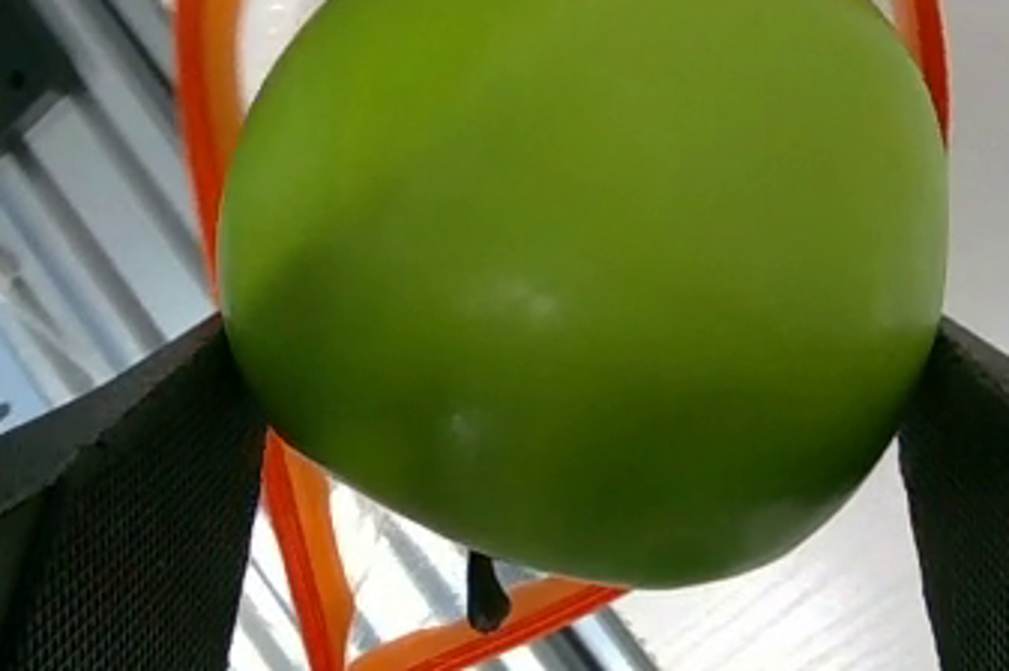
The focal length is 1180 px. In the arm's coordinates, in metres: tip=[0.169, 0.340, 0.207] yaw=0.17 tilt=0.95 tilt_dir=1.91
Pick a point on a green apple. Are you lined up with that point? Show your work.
Green apple: pixel (582, 223)
Spot straight below the gripper: (576, 386)
Gap right in the picture ≈ 0.011 m
Gap up in the picture ≈ 0.017 m
Picture right, in the arm's axes = (cos(yaw), sin(yaw)) = (cos(0.17), sin(0.17)) = (0.986, 0.169)
Picture up, in the arm's axes = (-sin(yaw), cos(yaw)) = (-0.169, 0.986)
Move = gap right × picture right + gap up × picture up = 0.011 × (0.986, 0.169) + 0.017 × (-0.169, 0.986) = (0.008, 0.019) m
Goal = tip + move = (0.169, 0.340) + (0.008, 0.019) = (0.177, 0.359) m
Length of the move = √(0.008² + 0.019²) = 0.021 m
Lined up (within 0.02 m)? 0.021 ≥ 0.02, so no
